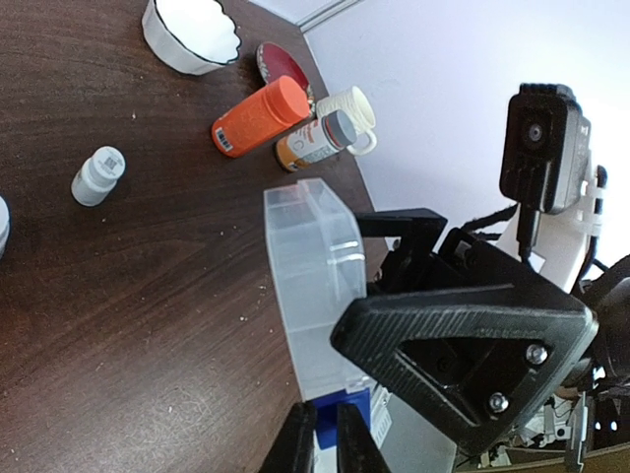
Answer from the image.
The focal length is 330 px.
### Is the distance from the camera to the surface at <450, 77> smaller than the distance from the camera to the surface at <363, 280>? (yes/no)
No.

### the surface at <135, 284> or the surface at <350, 134> nearer to camera
Checking the surface at <135, 284> against the surface at <350, 134>, the one with less depth is the surface at <135, 284>.

### I want to know how far the surface at <128, 222> is from the camera.
The surface at <128, 222> sits 24.4 cm from the camera.

### The surface at <119, 426> is how far from the camera?
Along the camera's viewing axis, the surface at <119, 426> is 18.7 cm out.

### I want to know how far the surface at <72, 87> is from the camera.
The scene depth at the surface at <72, 87> is 21.2 cm.

### Find the distance between the surface at <135, 284> and the surface at <128, 222>.
Going straight from the surface at <135, 284> to the surface at <128, 222> covers 5.2 cm.

### The surface at <119, 426> from the surface at <450, 77>, distance?
The straight-line distance between the surface at <119, 426> and the surface at <450, 77> is 79.6 cm.

